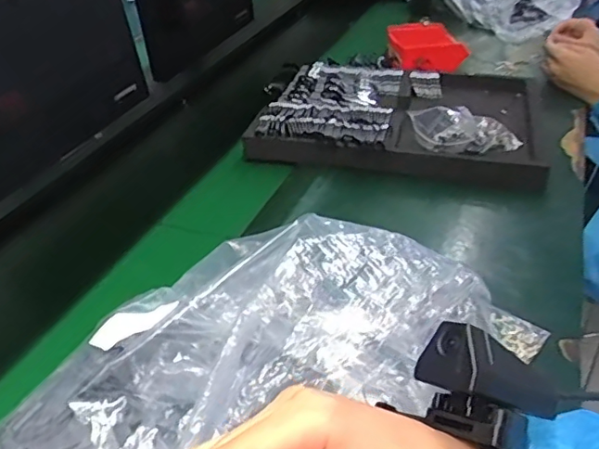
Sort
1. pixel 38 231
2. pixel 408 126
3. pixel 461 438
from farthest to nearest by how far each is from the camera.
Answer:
pixel 38 231 > pixel 408 126 > pixel 461 438

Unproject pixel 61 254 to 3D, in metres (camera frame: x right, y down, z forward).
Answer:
(-0.385, 0.049, 0.890)

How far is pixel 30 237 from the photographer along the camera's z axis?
86.1 centimetres

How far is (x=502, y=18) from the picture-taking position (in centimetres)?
128.4

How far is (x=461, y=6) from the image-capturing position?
1.324 m

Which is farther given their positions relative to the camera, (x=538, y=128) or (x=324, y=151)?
(x=538, y=128)

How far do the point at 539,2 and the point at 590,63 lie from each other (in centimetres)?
53.9

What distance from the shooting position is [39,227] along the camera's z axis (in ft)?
2.848

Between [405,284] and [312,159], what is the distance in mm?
462

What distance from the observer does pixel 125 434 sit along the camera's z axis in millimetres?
425

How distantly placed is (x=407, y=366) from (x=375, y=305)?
4.2 cm

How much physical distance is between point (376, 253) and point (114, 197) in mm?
676

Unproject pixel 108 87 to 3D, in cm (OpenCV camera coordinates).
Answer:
(-29.7, -21.3, 85.8)

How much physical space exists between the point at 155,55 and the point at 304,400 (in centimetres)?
89.4

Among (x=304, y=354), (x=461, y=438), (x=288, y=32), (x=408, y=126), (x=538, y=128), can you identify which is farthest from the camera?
(x=288, y=32)

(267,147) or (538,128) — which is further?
(538,128)

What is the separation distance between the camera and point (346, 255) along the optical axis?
1.220 feet

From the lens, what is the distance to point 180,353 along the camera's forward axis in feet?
1.600

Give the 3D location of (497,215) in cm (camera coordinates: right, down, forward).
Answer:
(25.9, -1.2, 72.1)

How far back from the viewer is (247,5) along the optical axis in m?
1.200

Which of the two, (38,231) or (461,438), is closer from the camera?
(461,438)

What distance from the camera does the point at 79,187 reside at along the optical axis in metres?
0.901

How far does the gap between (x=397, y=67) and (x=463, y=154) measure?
0.294m
